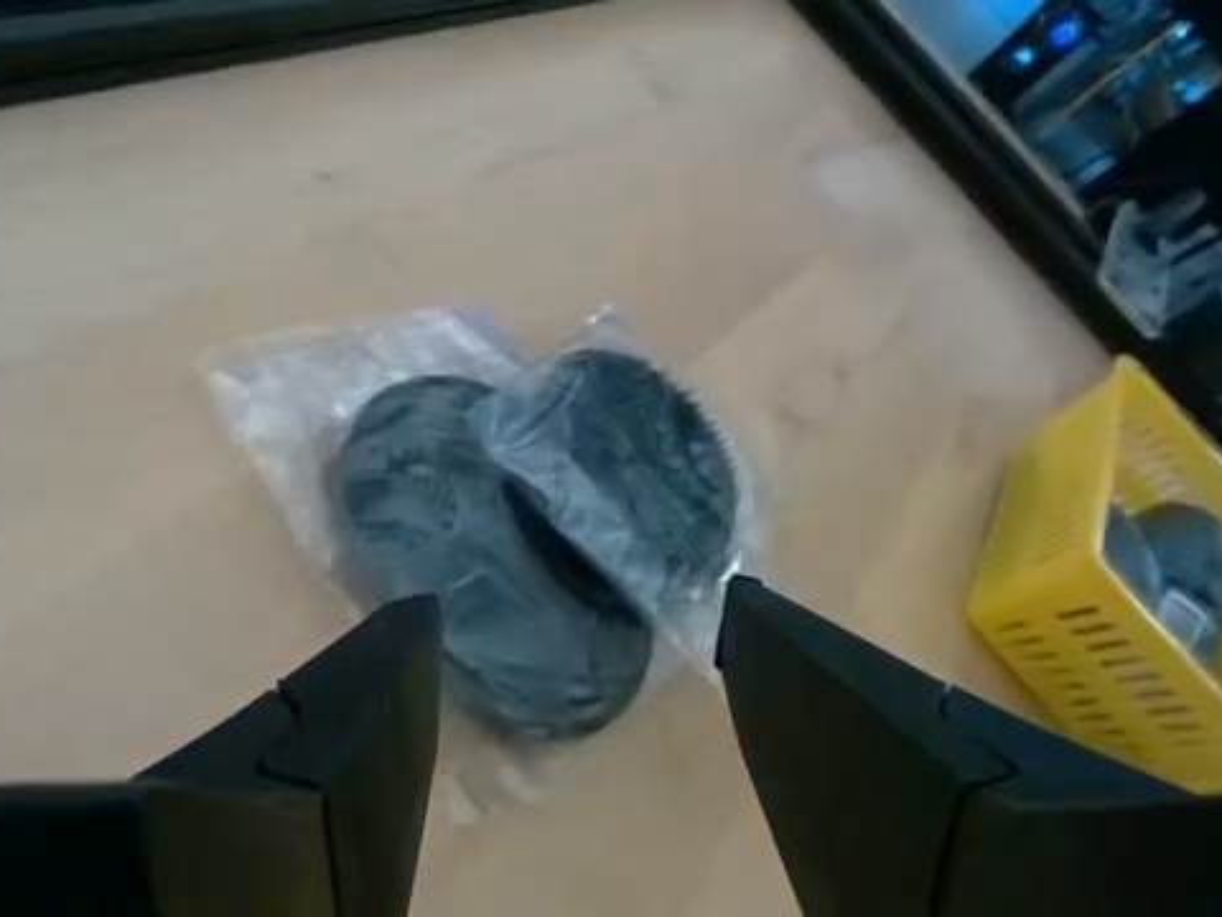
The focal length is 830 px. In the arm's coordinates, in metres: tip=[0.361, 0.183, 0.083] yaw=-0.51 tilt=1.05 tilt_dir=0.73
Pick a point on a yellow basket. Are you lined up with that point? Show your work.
Yellow basket: pixel (1202, 727)
Where the gripper would land if lowered straight down: (351, 766)
Gap right in the picture ~ 0.251 m
Gap up in the picture ~ 0.031 m
Picture right, in the arm's axes = (cos(yaw), sin(yaw)) = (cos(-0.51), sin(-0.51)) = (0.873, -0.488)
Picture up, in the arm's axes = (-sin(yaw), cos(yaw)) = (0.488, 0.873)
Move = gap right * picture right + gap up * picture up = 0.251 * (0.873, -0.488) + 0.031 * (0.488, 0.873) = (0.234, -0.095) m
Target = tip + move = (0.361, 0.183) + (0.234, -0.095) = (0.595, 0.088) m
Distance to move = sqrt(0.234**2 + (-0.095)**2) = 0.253 m
Lined up (within 0.02 m)? 0.253 >= 0.02, so no
